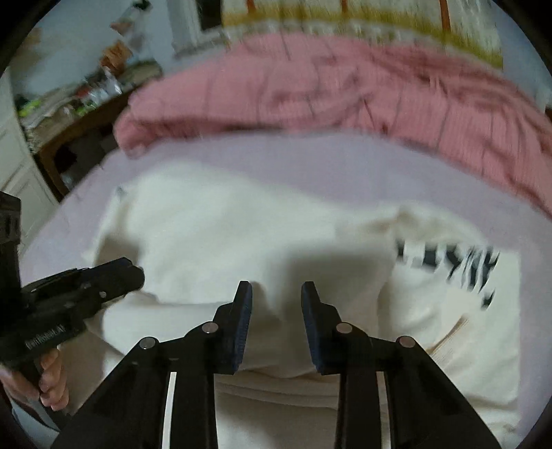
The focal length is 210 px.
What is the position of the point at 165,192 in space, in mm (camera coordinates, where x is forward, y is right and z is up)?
(171, -99, 36)

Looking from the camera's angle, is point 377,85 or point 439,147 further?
point 377,85

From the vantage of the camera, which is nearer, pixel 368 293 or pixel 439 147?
pixel 368 293

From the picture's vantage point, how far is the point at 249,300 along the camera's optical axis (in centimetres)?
10.9

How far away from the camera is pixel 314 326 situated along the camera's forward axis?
80 millimetres

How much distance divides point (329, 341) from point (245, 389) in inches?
2.60

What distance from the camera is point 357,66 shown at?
14.28 inches

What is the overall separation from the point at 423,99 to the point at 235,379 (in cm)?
50.8

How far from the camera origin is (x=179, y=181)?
17.5cm

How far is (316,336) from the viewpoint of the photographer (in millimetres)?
74

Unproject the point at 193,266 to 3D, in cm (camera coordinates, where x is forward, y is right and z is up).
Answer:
(14.4, -5.9, -2.4)

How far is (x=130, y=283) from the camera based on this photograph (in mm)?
130

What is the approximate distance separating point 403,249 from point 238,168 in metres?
0.263

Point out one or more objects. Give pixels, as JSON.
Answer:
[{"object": "cluttered wooden desk", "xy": [76, 114]}]

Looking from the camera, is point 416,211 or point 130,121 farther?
point 130,121

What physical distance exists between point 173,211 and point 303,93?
14.33 inches

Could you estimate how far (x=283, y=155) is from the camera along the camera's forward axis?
0.338 m

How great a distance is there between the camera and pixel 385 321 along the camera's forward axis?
0.456 ft
